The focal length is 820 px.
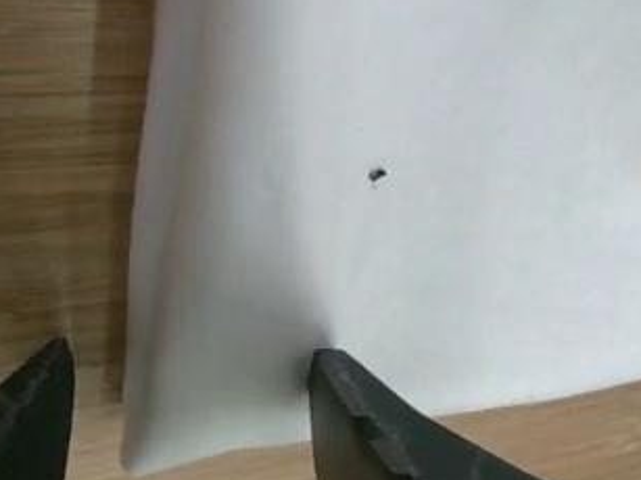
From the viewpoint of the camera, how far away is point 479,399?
0.644ft

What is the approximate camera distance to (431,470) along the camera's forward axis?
3.53 inches

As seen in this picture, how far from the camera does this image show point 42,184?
0.130 meters

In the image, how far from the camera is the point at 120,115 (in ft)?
0.432

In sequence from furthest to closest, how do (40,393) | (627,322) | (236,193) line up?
(627,322) > (236,193) > (40,393)

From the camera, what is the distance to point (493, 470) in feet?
0.300

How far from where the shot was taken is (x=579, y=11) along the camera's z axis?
0.522ft

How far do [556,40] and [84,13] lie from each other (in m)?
0.088

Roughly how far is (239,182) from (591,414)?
0.466 feet

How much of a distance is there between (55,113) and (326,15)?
46mm

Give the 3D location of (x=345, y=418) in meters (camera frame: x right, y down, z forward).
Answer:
(0.003, 0.024, 0.112)

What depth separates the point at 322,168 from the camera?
14.4cm

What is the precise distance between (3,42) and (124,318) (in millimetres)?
55

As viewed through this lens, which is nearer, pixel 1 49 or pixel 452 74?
pixel 1 49

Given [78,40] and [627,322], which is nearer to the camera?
[78,40]

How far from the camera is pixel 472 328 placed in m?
0.182

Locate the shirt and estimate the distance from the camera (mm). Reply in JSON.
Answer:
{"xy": [485, 67], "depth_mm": 154}

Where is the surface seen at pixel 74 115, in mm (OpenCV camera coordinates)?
(-39, -20, 128)
